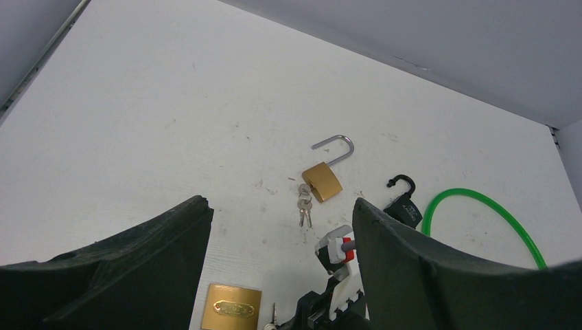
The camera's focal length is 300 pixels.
Moving straight along its axis, the tool tip reaches the level of the small black padlock at pixel (401, 210) after 6.9 inches.
The distance from the fingertips to the brass padlock at pixel (320, 178) is 13.1 inches.
Laterally, the small black padlock at pixel (401, 210) lies away from the gripper tips by 7.3 inches right.
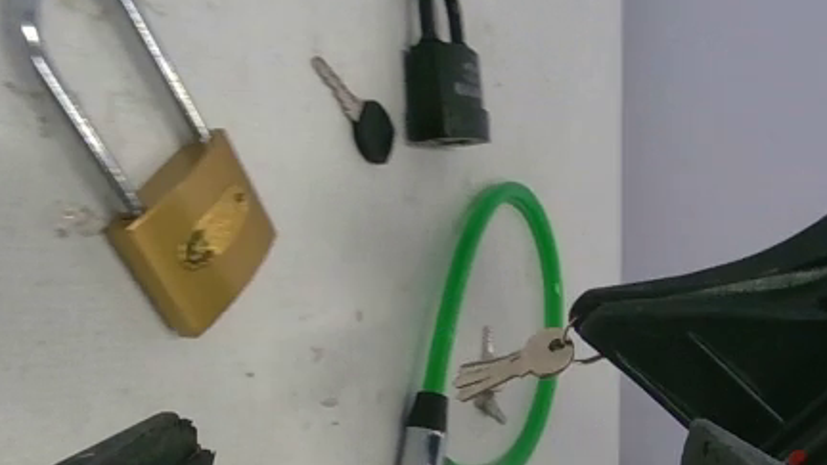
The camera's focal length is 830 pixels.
Moving straight along its axis, the tool tip reaches the level of the key at pixel (374, 127) after 9.3 inches.
The distance from the fingertips to the brass padlock at pixel (194, 232) is 5.8 inches.
Laterally, the key at pixel (374, 127) lies away from the gripper tips by 1.5 inches left.
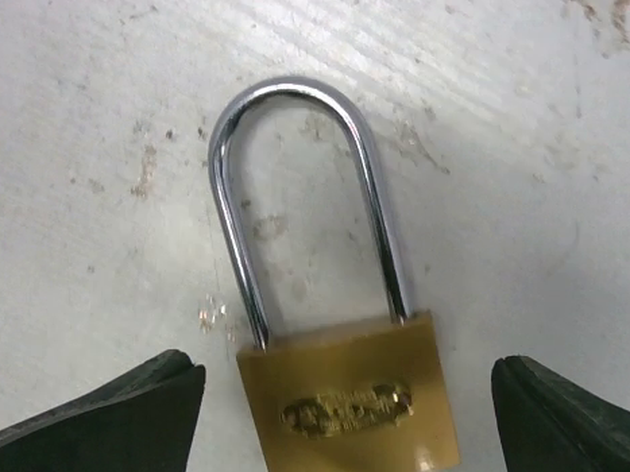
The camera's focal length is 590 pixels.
The distance from the fingertips to the brass padlock at pixel (346, 393) is 0.6 inches.
